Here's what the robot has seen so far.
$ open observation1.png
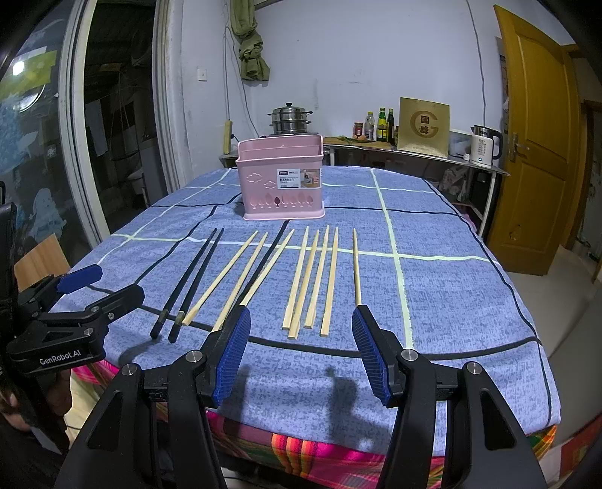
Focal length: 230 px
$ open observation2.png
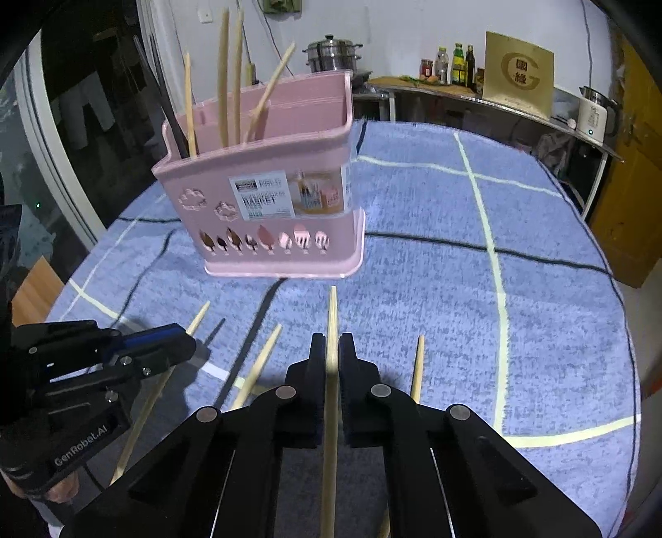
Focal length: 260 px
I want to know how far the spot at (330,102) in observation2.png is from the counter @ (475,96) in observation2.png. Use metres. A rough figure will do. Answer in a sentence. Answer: The 3D distance between the spot at (330,102) in observation2.png and the counter @ (475,96) in observation2.png comes to 0.98 meters.
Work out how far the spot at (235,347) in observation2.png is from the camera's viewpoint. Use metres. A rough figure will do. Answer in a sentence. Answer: Measured from the camera, the spot at (235,347) in observation2.png is 0.16 meters away.
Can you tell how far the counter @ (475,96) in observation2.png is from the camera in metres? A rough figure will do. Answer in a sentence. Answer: The camera is separated from the counter @ (475,96) in observation2.png by 0.68 meters.
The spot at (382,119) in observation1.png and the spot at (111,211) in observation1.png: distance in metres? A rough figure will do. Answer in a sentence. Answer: The Euclidean distance from the spot at (382,119) in observation1.png to the spot at (111,211) in observation1.png measures 3.70 meters.
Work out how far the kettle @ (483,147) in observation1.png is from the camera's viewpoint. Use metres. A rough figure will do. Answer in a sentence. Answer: The z-distance from the camera to the kettle @ (483,147) in observation1.png is 0.88 meters.
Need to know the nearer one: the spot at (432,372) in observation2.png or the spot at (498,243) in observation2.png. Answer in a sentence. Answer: From the camera's viewpoint, the closer of the spot at (432,372) in observation2.png and the spot at (498,243) in observation2.png is the spot at (432,372) in observation2.png.
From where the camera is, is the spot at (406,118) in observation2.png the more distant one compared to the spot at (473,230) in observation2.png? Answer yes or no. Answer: Yes
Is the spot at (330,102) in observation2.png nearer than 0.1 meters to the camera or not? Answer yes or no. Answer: No
